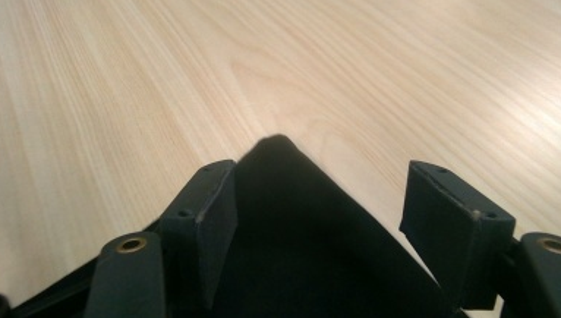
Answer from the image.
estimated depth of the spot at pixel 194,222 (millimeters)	70
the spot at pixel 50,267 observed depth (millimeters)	152
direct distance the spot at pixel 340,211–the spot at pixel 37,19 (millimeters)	273
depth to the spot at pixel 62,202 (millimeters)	169
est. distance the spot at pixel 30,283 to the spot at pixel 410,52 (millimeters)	253
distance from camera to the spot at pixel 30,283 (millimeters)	149
